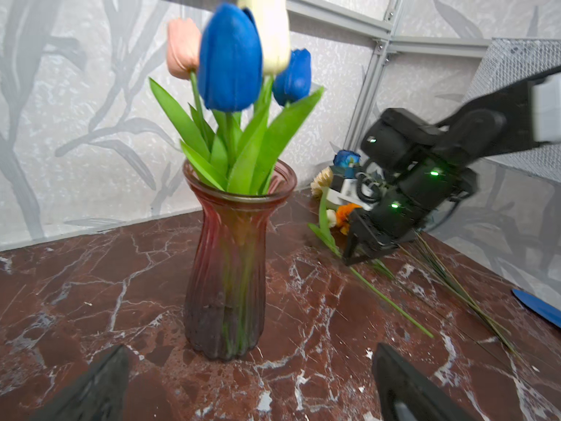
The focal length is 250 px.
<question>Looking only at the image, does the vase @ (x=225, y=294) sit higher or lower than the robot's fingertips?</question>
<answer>Higher</answer>
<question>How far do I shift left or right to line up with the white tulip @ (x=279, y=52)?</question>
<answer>Right 2 cm</answer>
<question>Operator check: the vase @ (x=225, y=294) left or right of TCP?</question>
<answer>Left</answer>
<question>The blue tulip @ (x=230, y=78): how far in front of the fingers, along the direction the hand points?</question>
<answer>7 cm</answer>
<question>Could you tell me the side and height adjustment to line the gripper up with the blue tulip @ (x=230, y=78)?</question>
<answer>Left 1 cm and up 9 cm</answer>
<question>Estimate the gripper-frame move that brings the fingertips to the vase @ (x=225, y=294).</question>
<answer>Left 2 cm, down 9 cm and forward 13 cm</answer>
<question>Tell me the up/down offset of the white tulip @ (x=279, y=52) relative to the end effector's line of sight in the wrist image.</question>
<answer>Up 10 cm</answer>
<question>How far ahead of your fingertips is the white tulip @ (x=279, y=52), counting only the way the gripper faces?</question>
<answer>10 cm</answer>
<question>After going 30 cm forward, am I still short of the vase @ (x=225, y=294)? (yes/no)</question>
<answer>No</answer>
